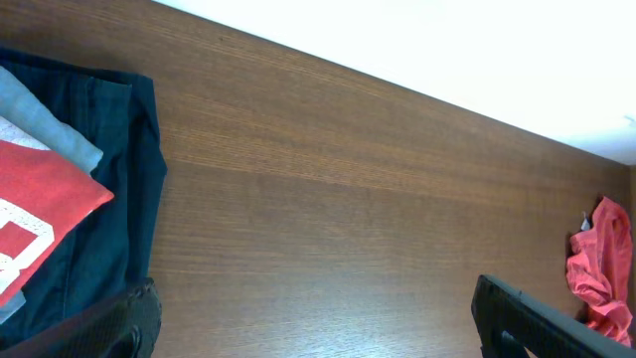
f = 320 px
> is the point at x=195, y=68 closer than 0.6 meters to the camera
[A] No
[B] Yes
[B] Yes
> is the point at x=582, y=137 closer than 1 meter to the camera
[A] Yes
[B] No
[A] Yes
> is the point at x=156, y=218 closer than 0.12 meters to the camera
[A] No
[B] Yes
[A] No
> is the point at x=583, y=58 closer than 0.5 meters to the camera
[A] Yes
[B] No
[A] Yes
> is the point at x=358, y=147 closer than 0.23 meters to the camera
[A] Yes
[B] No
[B] No
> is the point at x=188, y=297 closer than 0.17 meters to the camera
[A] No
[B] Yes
[A] No
